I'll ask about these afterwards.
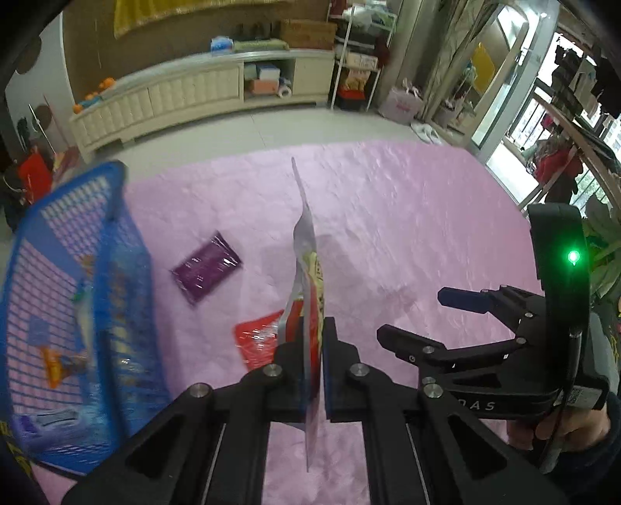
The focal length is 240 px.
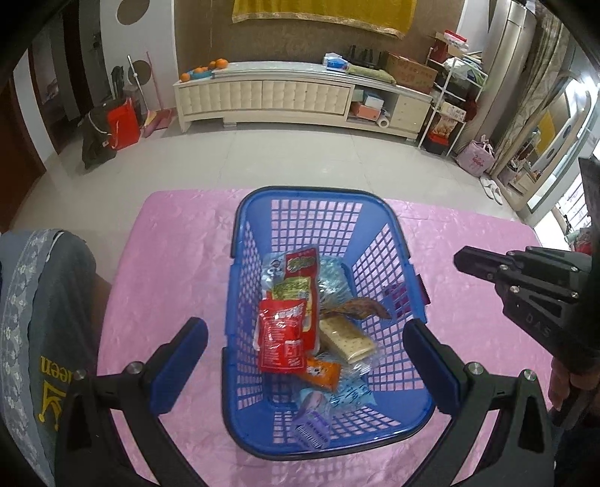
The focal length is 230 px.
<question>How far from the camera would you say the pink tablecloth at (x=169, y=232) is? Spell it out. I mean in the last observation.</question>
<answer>thirty-four centimetres</answer>
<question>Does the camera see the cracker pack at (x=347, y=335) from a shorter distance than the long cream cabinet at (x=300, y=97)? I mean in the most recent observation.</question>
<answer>yes</answer>
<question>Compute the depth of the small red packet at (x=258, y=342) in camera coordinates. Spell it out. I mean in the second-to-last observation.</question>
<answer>twenty centimetres</answer>
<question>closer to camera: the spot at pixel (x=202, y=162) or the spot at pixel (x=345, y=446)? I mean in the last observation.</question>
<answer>the spot at pixel (x=345, y=446)</answer>
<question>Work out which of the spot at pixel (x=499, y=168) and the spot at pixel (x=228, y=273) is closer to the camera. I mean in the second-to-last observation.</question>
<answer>the spot at pixel (x=228, y=273)</answer>
